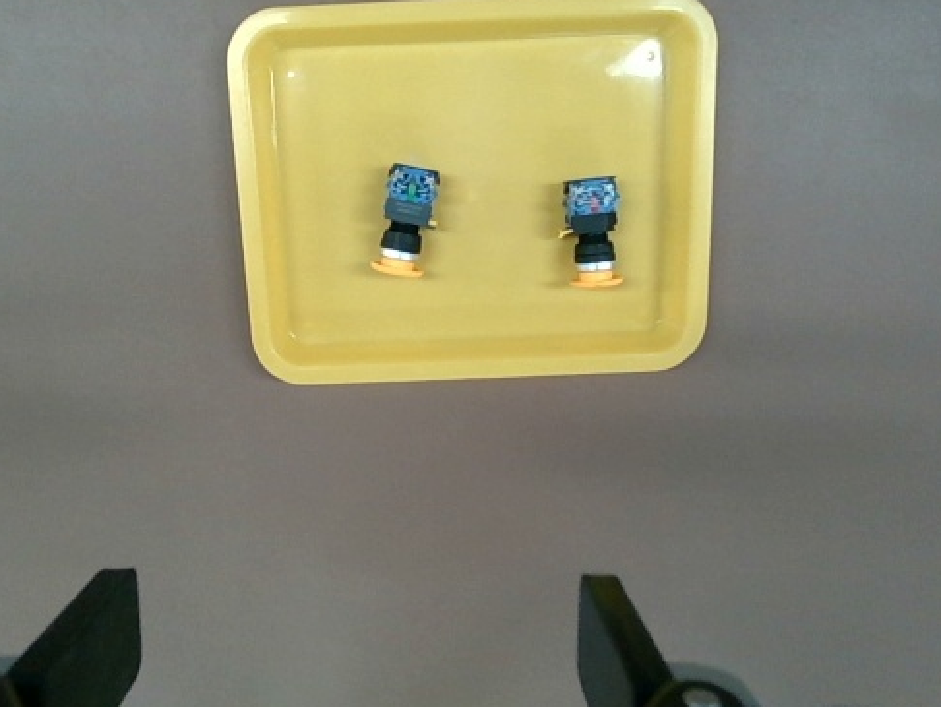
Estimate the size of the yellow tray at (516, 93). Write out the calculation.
Actual size ~ 33.4 cm
Edges: (239, 196), (711, 178)
Size in pixels = sqrt((711 - 239)**2 + (196 - 178)**2) = 472 px
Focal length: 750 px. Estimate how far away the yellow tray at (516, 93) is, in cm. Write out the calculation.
Depth = focal length * actual size / size in pixels = 750 * 33.4 / 472 = 53.1 cm
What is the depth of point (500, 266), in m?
0.566
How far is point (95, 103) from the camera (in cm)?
54.0
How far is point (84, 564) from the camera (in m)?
0.620
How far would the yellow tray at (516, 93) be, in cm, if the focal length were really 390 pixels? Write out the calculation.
Depth = focal length * actual size / size in pixels = 390 * 33.4 / 472 = 27.6 cm
